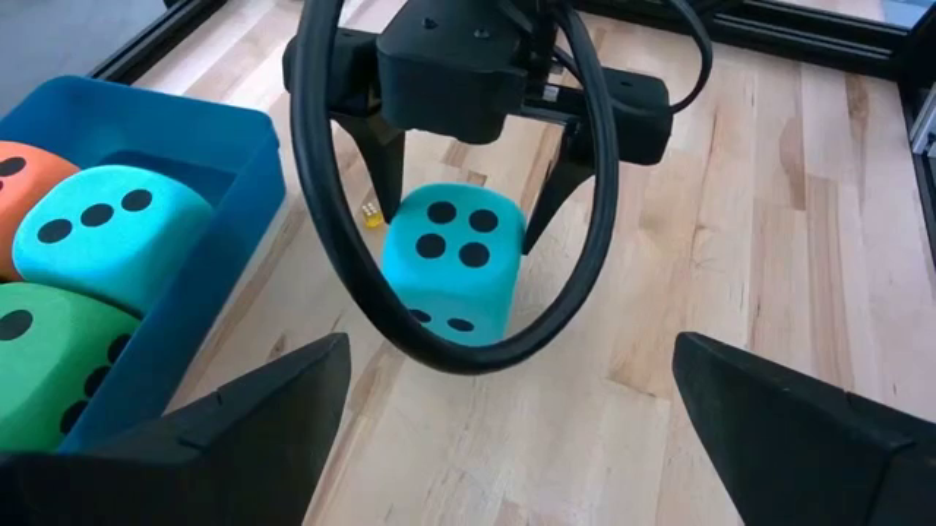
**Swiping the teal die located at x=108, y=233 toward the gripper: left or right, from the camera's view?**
Right

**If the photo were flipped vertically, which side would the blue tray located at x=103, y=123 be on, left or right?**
Left

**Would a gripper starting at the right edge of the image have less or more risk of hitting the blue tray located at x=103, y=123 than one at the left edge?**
Less

